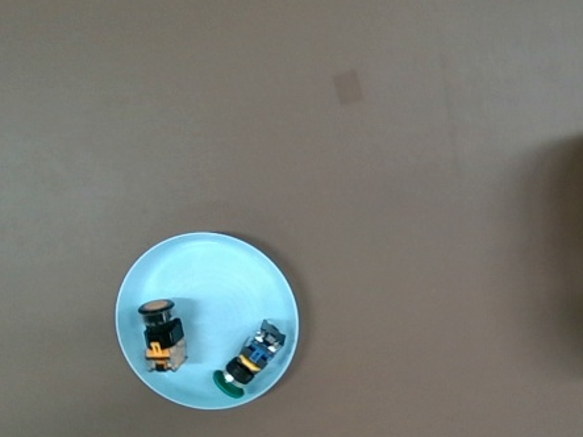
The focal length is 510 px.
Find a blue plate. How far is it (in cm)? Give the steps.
Position in the image: (223, 284)
Opposite edges: (116, 321), (298, 321)
Apparent span = 298 − 116 = 182 px
Physical span ≈ 18.5 cm
Distance = focal length × physical span ÷ apparent span = 510 × 18.5 ÷ 182 = 51.8 cm
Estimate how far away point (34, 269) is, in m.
0.519
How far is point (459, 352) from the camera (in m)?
0.542
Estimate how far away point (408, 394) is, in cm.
55.0
